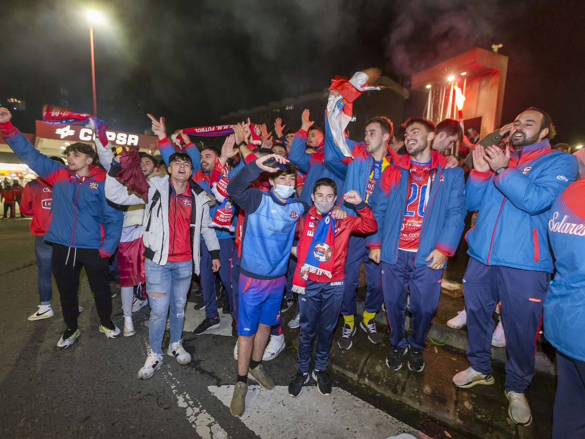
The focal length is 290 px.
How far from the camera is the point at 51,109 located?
5.03 m

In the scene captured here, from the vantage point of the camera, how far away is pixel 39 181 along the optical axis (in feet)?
15.0

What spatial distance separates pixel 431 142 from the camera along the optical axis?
139 inches

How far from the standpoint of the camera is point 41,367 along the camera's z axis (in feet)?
10.8

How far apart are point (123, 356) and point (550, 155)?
512 cm

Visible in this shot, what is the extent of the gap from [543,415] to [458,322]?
1211mm

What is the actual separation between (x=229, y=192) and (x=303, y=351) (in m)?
1.88

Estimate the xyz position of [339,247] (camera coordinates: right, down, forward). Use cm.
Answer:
(51, 31, 318)

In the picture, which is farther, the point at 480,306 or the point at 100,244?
the point at 100,244

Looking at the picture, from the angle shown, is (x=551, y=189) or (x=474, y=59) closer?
(x=551, y=189)

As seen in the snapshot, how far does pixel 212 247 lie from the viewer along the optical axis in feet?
12.8

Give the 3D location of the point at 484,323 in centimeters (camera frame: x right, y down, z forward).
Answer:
(195, 106, 302)

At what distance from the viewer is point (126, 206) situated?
13.6 ft

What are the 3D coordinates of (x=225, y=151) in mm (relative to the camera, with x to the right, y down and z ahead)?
(-828, -838, 3540)

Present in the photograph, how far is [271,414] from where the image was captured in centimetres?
279

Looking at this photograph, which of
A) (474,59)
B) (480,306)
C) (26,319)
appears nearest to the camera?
(480,306)

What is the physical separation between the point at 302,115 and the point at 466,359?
3922 millimetres

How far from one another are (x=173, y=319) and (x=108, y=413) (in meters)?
1.11

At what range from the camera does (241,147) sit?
3149 millimetres

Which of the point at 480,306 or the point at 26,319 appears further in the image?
the point at 26,319

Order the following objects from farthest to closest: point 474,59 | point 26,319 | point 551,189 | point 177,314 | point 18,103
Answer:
point 18,103 → point 474,59 → point 26,319 → point 177,314 → point 551,189

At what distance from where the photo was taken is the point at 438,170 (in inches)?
129

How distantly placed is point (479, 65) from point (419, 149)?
13064 mm
